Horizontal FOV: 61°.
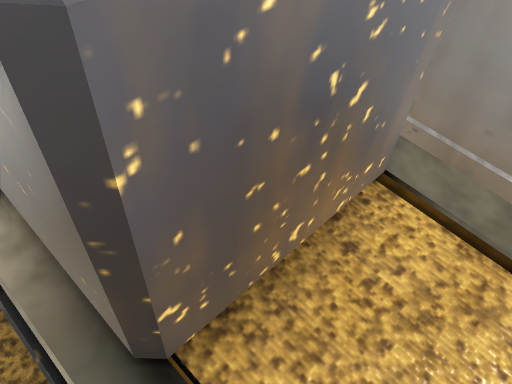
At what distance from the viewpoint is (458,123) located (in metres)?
0.660

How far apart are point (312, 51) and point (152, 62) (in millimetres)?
86

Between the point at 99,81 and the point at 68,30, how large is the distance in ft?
0.056

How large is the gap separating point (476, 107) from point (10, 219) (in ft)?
1.973

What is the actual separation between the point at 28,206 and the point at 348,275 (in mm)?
245

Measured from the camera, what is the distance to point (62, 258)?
287 millimetres

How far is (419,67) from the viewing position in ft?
1.005

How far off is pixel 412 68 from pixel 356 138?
0.199 ft

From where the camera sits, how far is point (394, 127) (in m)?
0.348

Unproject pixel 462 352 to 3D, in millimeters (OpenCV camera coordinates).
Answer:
(155, 121, 328)

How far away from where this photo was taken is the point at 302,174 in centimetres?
26.7

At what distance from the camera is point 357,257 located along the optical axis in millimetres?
377

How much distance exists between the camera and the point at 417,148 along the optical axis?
45.1 cm

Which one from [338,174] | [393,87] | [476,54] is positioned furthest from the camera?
[476,54]

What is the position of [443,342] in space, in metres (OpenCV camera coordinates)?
(0.143, 0.115, 0.332)

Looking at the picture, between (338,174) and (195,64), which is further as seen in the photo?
(338,174)

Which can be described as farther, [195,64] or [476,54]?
[476,54]

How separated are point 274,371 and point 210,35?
9.78 inches

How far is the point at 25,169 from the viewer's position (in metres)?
0.189

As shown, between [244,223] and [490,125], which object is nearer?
[244,223]

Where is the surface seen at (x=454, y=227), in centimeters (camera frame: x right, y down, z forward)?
(18.2, 3.3, 40.0)

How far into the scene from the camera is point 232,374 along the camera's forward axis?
309 millimetres

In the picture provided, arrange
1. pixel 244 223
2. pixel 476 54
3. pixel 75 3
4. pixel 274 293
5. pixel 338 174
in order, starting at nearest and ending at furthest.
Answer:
pixel 75 3 < pixel 244 223 < pixel 338 174 < pixel 274 293 < pixel 476 54
